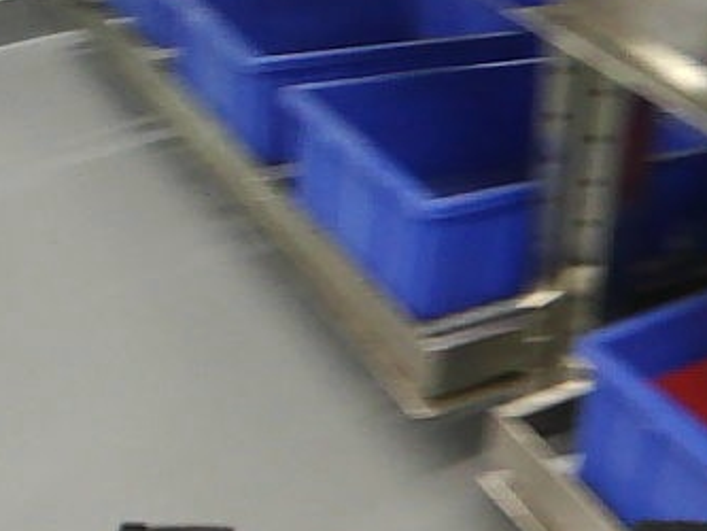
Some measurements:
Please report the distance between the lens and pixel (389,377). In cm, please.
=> Approximately 127.1 cm
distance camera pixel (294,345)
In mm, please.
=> Approximately 1709 mm
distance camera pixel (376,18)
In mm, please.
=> Approximately 1829 mm
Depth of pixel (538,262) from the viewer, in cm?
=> Approximately 125.2 cm
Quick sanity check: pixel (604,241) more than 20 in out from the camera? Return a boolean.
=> True
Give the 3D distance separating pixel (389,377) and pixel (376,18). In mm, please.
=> Approximately 792 mm
